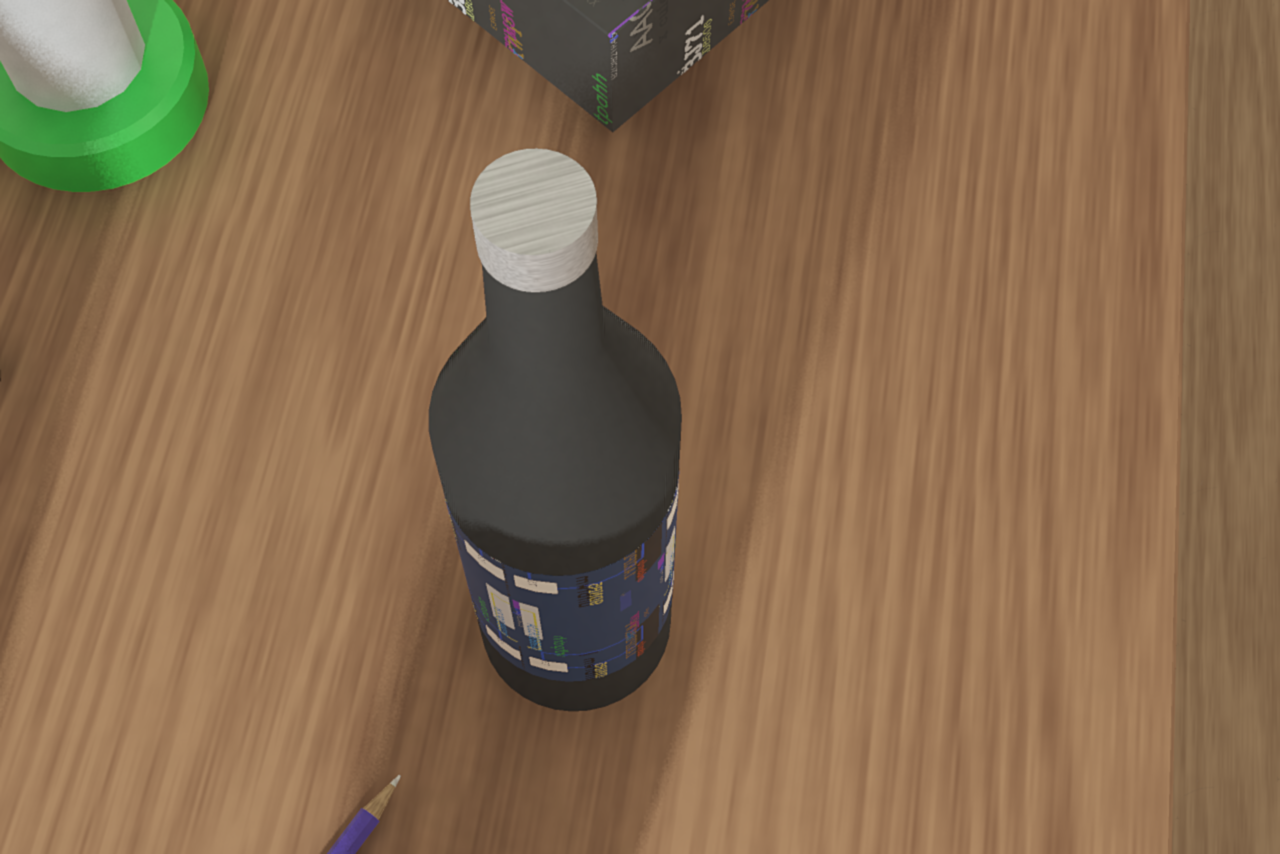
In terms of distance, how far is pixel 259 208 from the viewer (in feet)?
2.467

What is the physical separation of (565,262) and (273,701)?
0.321 meters

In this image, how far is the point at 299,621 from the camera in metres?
0.667

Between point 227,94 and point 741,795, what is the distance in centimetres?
40.1

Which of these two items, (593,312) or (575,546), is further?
(575,546)

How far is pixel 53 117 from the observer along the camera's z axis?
0.731 metres

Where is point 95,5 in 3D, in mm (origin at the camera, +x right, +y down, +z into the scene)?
(-225, -175, 692)

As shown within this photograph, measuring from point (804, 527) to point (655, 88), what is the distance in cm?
22.4

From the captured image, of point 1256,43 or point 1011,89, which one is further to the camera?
point 1256,43

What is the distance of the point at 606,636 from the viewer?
577mm

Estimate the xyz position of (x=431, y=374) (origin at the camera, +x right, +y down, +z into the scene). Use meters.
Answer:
(-0.089, -0.022, 0.715)

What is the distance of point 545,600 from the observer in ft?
1.763

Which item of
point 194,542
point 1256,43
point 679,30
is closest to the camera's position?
point 194,542

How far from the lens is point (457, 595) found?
672 millimetres

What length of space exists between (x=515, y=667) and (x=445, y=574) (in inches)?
2.78

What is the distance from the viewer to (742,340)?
2.371 ft

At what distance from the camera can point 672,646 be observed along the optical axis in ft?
2.175

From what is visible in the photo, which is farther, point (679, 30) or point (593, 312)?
point (679, 30)

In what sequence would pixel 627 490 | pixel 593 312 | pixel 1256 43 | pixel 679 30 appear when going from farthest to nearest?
pixel 1256 43
pixel 679 30
pixel 627 490
pixel 593 312

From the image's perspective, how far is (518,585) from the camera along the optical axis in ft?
1.740

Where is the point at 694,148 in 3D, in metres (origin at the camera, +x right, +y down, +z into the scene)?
(0.025, -0.128, 0.766)

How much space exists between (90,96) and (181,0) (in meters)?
0.100

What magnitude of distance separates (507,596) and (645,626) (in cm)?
6.9
